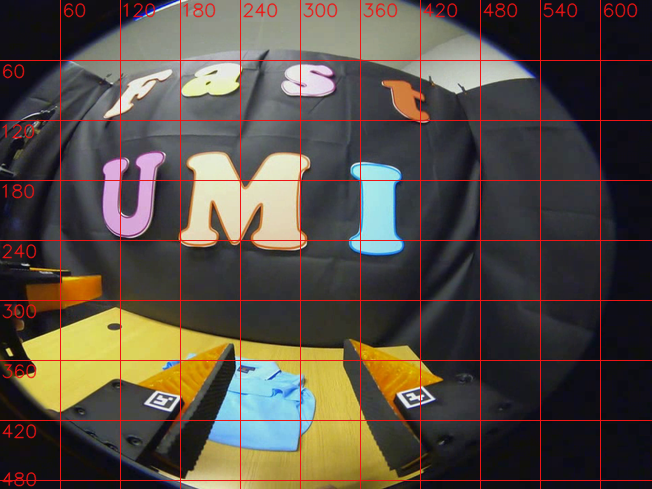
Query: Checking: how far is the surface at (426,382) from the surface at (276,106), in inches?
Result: around 31.2 inches
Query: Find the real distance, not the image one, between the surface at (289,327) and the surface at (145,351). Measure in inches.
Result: around 17.2 inches
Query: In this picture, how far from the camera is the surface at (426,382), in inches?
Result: around 2.9 inches
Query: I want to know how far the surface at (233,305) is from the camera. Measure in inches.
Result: around 21.7 inches
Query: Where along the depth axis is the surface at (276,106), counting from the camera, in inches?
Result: around 22.3 inches
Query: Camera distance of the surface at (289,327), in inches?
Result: around 23.0 inches
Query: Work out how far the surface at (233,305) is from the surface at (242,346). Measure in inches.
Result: around 5.7 inches
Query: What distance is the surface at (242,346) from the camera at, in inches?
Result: around 21.1 inches
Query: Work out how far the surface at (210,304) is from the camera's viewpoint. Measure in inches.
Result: around 21.2 inches
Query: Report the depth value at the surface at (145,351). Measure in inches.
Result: around 13.9 inches
